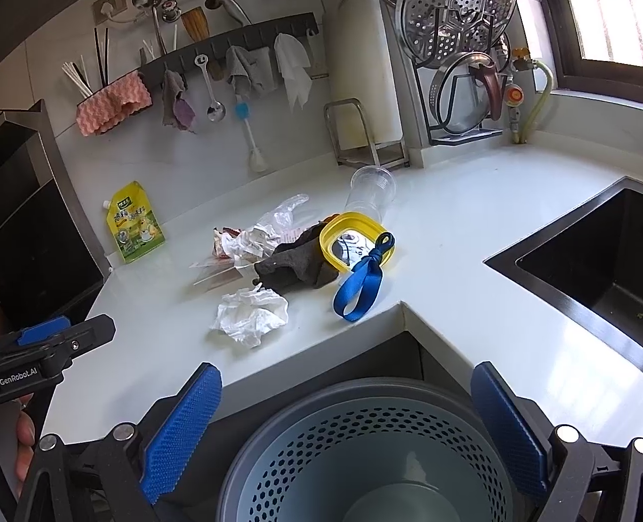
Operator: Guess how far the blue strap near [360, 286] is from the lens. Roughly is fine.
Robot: 27 cm
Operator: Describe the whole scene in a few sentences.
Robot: A white corner counter in a kitchen holds crumpled white and clear material, a dark cloth, a clear cup, a yellow-rimmed item and a blue strap, with a yellow and green pouch near the wall. Utensils and cloths hang from a dark rack on the wall, and a dark sink is set into the counter on the right. A grey perforated bin stands in front, between two black gripper jaws with blue pads.
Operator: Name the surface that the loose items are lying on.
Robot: A white kitchen counter.
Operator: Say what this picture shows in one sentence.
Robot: A pair of black gripper jaws with blue textured pads reaches toward a white kitchen counter with a small pile of crumpled litter and other items, above a grey perforated bin.
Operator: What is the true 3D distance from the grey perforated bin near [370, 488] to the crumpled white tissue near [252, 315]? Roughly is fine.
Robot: 32 cm
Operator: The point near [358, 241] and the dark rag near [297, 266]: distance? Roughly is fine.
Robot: 8 cm
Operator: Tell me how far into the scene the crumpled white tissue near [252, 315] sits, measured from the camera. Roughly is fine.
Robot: 30 cm
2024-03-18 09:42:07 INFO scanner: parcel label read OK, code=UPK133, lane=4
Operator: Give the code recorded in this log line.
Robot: The code is UPK133.
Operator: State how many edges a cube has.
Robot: A cube has 12 edges.
